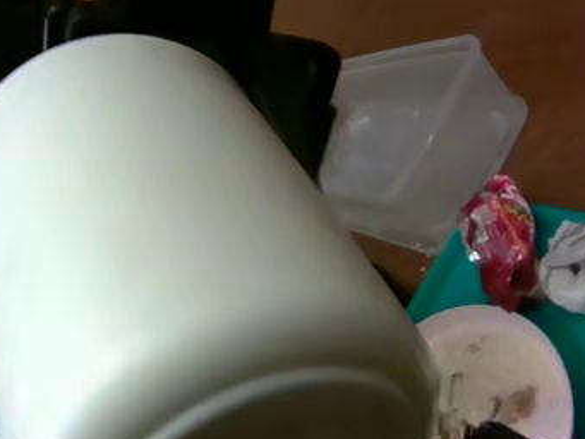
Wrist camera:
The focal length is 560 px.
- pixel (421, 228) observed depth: 566 millimeters
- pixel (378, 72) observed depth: 699 millimeters
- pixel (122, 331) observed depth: 58 millimeters
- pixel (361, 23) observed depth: 1028 millimeters
